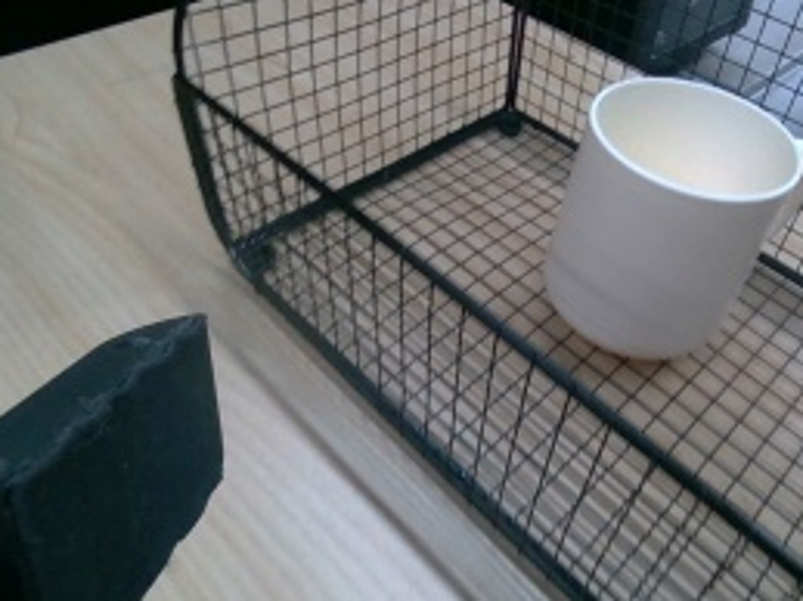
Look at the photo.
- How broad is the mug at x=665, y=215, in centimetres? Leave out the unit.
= 8.0
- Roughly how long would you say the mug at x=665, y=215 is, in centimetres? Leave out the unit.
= 11.7
